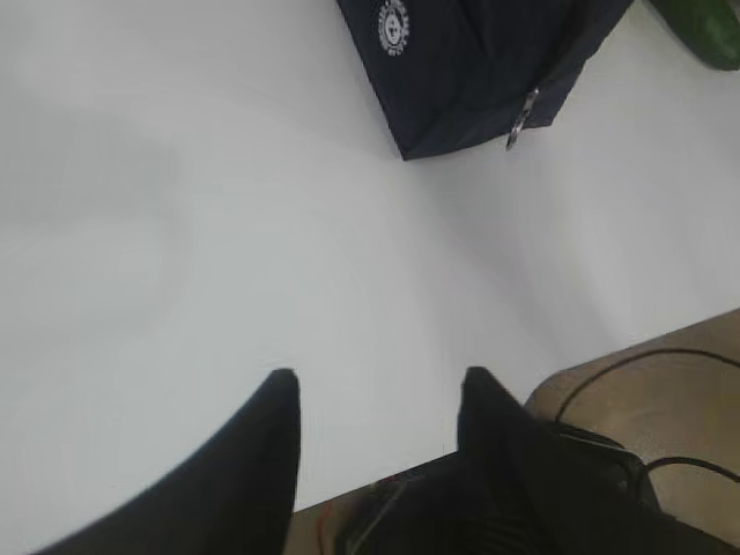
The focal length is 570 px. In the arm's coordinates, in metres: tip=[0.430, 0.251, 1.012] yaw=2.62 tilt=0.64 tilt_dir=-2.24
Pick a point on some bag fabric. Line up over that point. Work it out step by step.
Bag fabric: at (453, 66)
Where the gripper would land: (330, 412)
Offset right in the picture ≈ 0.061 m
Offset up in the picture ≈ 0.191 m
Picture right, in the arm's axes = (cos(yaw), sin(yaw)) = (cos(2.62), sin(2.62)) = (-0.867, 0.498)
Picture up, in the arm's axes = (-sin(yaw), cos(yaw)) = (-0.498, -0.867)
Move = offset right · picture right + offset up · picture up = 0.061 · (-0.867, 0.498) + 0.191 · (-0.498, -0.867) = (-0.148, -0.135) m
Target = tip + move = (0.430, 0.251) + (-0.148, -0.135) = (0.282, 0.116) m
Length of the move = √((-0.148)² + (-0.135)²) = 0.200 m
Already lined up (within 0.02 m)? 0.200 ≥ 0.02, so no
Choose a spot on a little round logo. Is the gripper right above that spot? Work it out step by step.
Little round logo: at (399, 23)
Where the gripper would land: (330, 412)
Offset right in the picture ≈ 0.034 m
Offset up in the picture ≈ 0.236 m
Picture right, in the arm's axes = (cos(yaw), sin(yaw)) = (cos(2.62), sin(2.62)) = (-0.867, 0.498)
Picture up, in the arm's axes = (-sin(yaw), cos(yaw)) = (-0.498, -0.867)
Move = offset right · picture right + offset up · picture up = 0.034 · (-0.867, 0.498) + 0.236 · (-0.498, -0.867) = (-0.147, -0.188) m
Target = tip + move = (0.430, 0.251) + (-0.147, -0.188) = (0.283, 0.063) m
Length of the move = √((-0.147)² + (-0.188)²) = 0.239 m
Lined up (within 0.02 m)? 0.239 ≥ 0.02, so no
